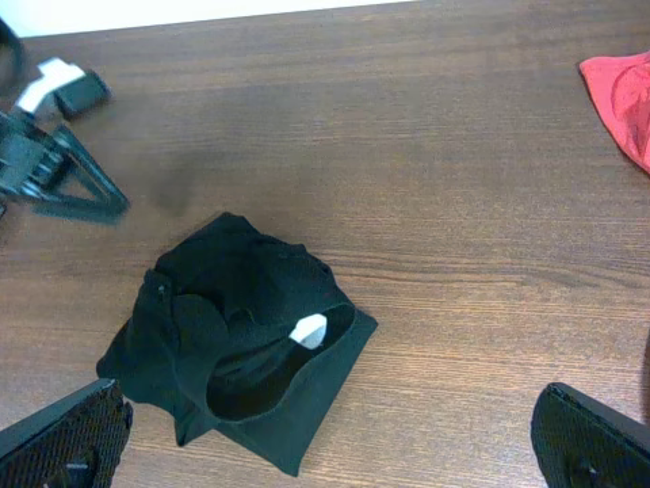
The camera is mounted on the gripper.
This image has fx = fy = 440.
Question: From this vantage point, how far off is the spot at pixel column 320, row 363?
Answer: It's roughly 14.6 inches from the lens.

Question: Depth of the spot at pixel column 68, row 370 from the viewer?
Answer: Somewhere near 17.5 inches.

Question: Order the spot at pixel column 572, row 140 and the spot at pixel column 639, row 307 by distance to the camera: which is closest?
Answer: It's the spot at pixel column 639, row 307.

